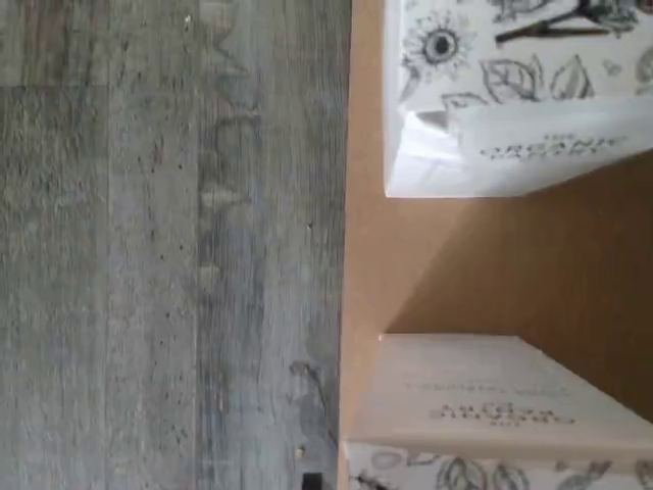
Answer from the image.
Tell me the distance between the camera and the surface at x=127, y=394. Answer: 14.8 inches
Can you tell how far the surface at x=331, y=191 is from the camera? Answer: 14.6 inches
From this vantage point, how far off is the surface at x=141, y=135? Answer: 14.7 inches
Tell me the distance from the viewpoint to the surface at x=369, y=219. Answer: 11.8 inches
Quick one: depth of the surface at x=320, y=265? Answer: 14.6 inches
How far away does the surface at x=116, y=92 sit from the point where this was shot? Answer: 14.7 inches
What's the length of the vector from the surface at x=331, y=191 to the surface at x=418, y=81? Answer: 10.1 inches
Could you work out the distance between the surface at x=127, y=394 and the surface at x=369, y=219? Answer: 7.5 inches
